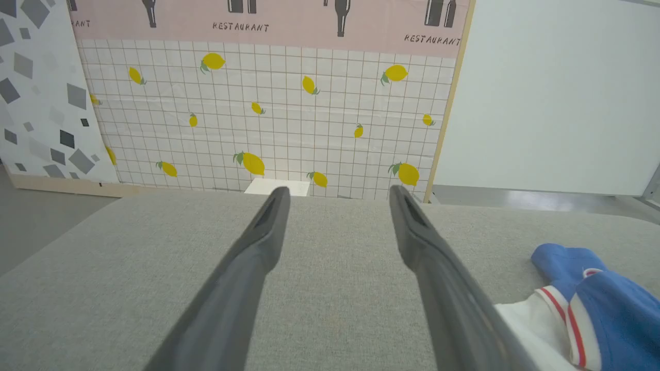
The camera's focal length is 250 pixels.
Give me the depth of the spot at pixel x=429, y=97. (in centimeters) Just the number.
84.2
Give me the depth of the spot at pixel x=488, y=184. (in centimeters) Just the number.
116.5
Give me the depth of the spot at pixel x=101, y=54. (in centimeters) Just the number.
81.1
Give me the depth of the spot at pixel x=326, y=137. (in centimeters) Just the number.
91.5
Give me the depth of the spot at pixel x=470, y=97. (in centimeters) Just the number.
100.6
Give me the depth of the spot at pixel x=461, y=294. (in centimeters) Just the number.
6.2
